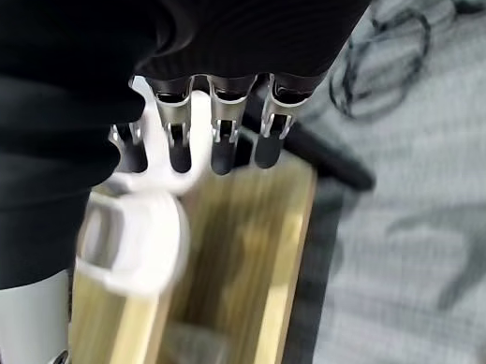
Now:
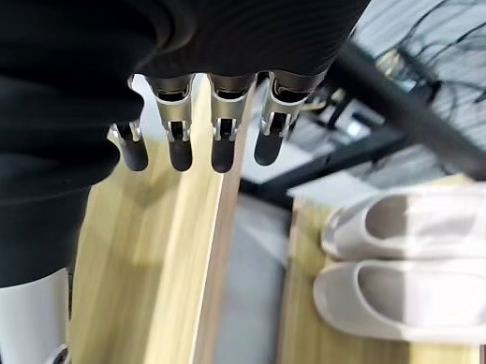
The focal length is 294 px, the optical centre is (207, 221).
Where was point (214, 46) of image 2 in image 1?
on the gripper
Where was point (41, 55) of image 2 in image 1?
on the gripper
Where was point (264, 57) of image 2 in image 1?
on the gripper
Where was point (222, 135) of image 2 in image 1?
on the gripper
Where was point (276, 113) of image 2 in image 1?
on the gripper
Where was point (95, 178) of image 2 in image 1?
on the gripper
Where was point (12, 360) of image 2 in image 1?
on the gripper
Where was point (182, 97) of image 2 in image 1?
on the gripper
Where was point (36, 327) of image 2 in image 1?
on the gripper
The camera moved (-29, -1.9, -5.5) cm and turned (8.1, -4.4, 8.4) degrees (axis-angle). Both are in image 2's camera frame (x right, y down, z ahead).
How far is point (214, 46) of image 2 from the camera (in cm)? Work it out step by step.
Match in image 1: it moves with the camera, so can't triangulate
Depth by eye ≈ 7.2 cm
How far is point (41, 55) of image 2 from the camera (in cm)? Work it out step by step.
Match in image 1: it moves with the camera, so can't triangulate
Depth by eye ≈ 4.5 cm
